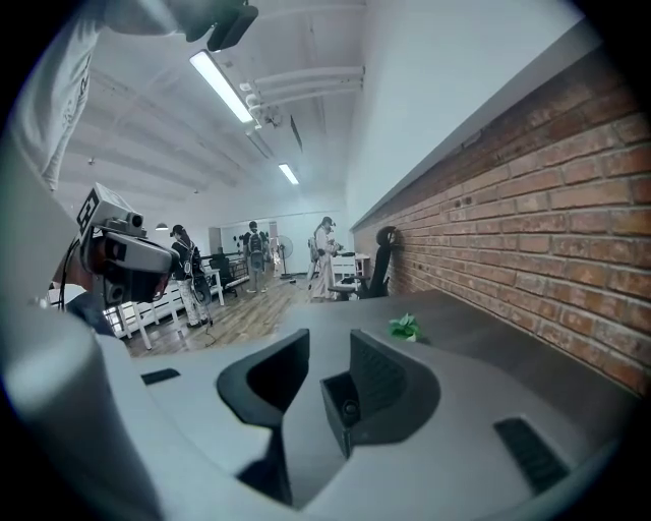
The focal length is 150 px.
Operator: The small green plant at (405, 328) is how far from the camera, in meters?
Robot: 0.360 m.
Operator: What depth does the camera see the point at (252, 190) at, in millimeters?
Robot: It's roughly 4453 mm from the lens.
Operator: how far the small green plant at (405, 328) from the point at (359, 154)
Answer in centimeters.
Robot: roughly 231.2 cm
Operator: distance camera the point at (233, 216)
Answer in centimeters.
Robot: Approximately 456.9 cm.
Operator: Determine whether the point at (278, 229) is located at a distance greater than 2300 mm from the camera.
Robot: Yes.
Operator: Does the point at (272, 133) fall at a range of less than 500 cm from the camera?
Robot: Yes.
